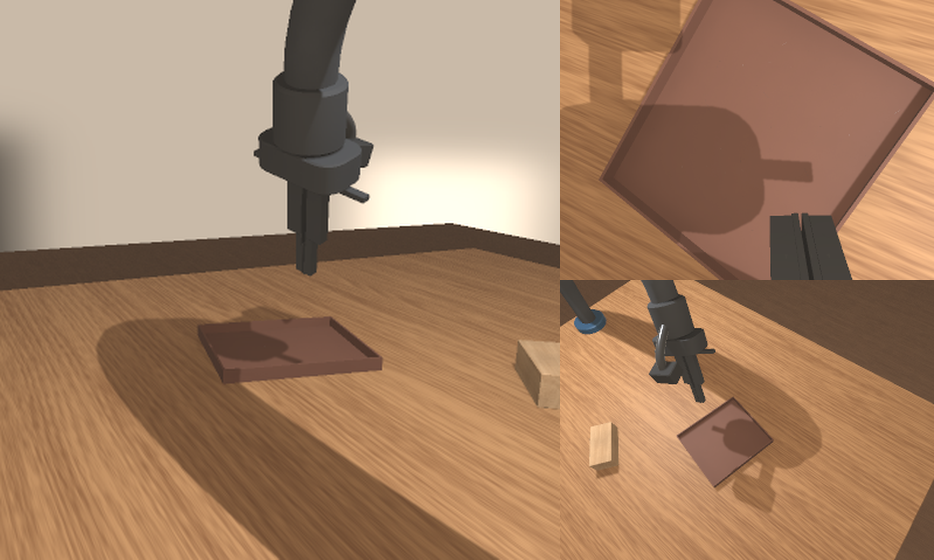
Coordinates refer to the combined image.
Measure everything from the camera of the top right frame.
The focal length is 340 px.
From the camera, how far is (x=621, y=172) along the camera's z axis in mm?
250

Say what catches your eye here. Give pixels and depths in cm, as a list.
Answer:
- tray (760, 129): 21.6 cm

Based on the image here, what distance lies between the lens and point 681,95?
0.234 meters

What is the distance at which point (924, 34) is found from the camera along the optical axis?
0.188 meters

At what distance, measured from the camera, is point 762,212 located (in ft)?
0.705

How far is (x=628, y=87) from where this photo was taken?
252mm
